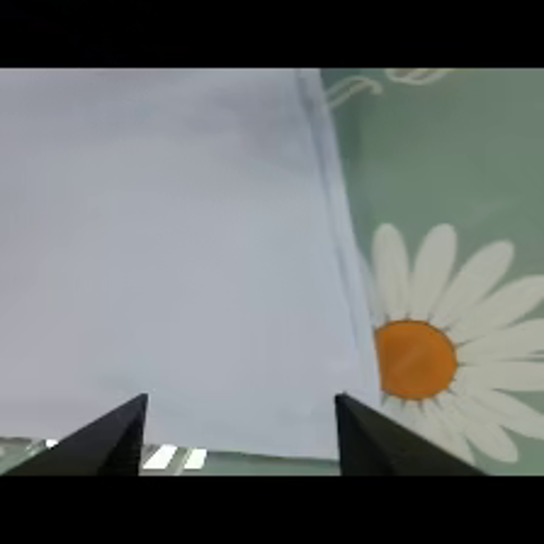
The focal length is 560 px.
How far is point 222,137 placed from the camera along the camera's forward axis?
0.243 metres

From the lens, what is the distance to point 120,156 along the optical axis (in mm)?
268

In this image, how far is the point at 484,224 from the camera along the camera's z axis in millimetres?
212

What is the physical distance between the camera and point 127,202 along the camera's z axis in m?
0.275

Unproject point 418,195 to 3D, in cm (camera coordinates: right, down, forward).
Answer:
(7.2, -4.2, 21.8)

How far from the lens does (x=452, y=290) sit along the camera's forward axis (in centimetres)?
22.7

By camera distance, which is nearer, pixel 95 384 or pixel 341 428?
pixel 341 428

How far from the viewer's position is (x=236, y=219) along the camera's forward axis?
10.01 inches

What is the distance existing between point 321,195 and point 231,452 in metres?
0.153

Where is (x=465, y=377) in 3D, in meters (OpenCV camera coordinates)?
(0.097, 0.032, 0.237)

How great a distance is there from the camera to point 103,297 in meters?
0.302

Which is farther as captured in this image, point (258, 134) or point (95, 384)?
point (95, 384)

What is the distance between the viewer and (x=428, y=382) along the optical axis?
0.803ft

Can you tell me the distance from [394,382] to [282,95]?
0.438 ft

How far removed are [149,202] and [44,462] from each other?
15.9cm

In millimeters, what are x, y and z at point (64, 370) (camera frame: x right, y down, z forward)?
(-103, 41, 335)

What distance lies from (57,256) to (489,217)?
21.5 cm

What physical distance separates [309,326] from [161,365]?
0.298ft

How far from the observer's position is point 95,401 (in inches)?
13.18

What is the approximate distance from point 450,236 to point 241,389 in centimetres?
12.9
